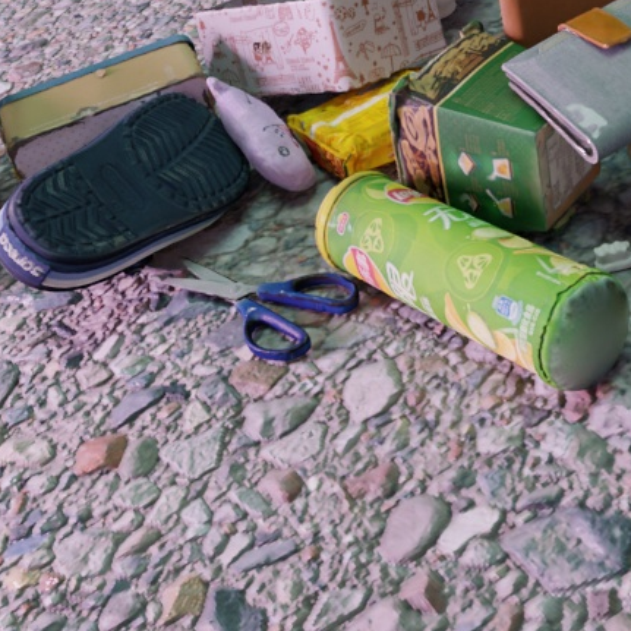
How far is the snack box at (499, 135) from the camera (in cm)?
91.4
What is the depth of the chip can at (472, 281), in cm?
82.2
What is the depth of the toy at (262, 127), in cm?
102.7
